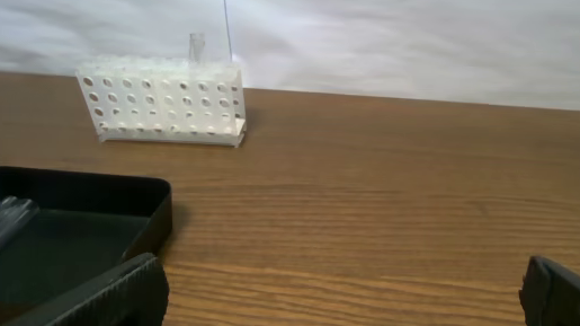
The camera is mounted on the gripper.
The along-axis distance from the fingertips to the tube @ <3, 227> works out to 18.2 cm.
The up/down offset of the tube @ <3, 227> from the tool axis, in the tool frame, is 13.0 cm down.
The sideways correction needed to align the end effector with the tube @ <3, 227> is 30.6 cm to the left.
